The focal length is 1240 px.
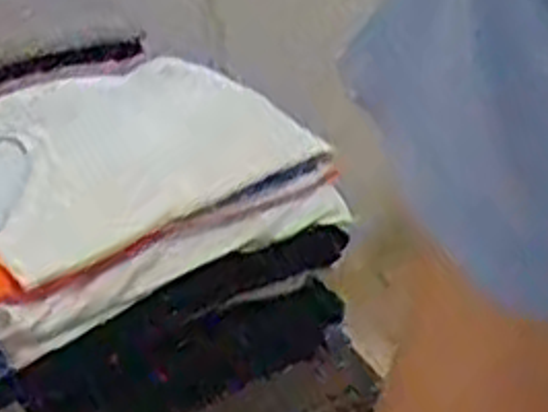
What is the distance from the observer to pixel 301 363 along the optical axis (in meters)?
0.955

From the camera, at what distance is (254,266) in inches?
36.43

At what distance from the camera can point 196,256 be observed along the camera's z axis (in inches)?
35.16

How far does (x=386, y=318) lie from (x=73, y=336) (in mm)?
283

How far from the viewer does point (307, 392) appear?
3.082ft

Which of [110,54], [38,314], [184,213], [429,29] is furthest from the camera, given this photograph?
[110,54]

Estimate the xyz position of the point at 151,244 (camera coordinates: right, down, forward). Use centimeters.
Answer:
(-8.5, 2.7, 85.6)

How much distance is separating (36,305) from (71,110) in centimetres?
21.4

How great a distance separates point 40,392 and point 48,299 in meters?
0.082

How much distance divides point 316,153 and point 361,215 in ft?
0.229

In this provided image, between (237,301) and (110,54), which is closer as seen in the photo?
(237,301)

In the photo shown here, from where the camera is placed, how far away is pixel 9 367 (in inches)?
32.57

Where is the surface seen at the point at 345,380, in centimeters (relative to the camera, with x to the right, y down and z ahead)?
(5.6, 13.7, 97.1)

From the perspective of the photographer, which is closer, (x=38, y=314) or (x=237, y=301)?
(x=38, y=314)

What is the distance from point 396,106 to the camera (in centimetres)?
35.8

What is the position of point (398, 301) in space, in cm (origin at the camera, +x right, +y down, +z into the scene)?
(10.1, 7.8, 99.7)

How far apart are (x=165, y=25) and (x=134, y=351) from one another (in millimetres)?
444

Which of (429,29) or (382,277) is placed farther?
(382,277)

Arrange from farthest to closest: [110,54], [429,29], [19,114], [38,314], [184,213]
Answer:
[110,54] → [19,114] → [184,213] → [38,314] → [429,29]

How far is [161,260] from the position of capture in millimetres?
874

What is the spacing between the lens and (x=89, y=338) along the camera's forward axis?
33.74 inches

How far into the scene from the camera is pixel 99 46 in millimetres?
1189

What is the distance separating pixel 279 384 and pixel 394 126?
23.65 inches
